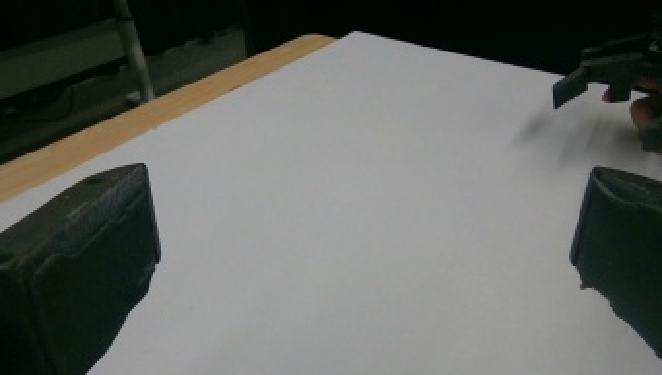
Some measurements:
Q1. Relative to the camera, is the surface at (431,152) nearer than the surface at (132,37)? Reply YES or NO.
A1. YES.

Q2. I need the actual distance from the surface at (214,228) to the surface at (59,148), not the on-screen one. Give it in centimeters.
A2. 25 cm.

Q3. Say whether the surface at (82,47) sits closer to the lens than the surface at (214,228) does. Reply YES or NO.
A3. NO.

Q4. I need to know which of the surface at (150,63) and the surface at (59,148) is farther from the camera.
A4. The surface at (150,63).

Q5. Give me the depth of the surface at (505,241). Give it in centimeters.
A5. 32 cm.

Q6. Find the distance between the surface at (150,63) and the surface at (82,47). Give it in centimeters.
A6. 79 cm.

